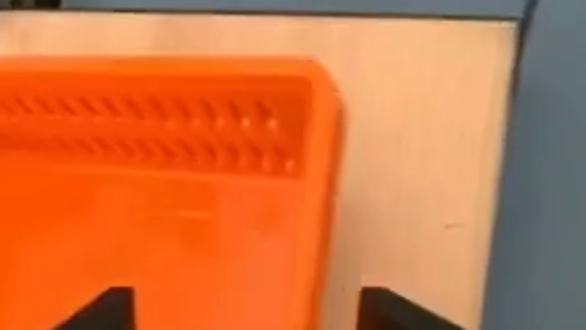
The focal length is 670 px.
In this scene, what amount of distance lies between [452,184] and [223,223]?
7.1 cm

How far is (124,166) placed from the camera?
227 millimetres

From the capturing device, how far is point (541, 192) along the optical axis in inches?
9.74

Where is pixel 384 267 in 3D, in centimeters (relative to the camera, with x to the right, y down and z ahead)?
(2.7, 3.1, 20.8)

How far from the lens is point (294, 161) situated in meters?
0.207

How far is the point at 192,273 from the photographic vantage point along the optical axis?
0.213 meters

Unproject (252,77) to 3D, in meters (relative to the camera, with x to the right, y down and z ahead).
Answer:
(-0.011, -0.022, 0.174)

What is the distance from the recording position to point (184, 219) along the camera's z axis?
0.717ft

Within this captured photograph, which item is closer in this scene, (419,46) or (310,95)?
(310,95)

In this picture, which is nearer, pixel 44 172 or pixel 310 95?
pixel 310 95

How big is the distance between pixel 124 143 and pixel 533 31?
0.508ft

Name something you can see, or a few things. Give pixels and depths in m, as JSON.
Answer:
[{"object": "orange basket", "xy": [38, 244], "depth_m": 0.226}]

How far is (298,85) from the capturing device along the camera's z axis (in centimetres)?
17.4

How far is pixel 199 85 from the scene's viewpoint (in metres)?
0.180

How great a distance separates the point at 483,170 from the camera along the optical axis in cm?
21.1

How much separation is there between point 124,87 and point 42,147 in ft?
0.198

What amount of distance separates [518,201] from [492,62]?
0.056 meters
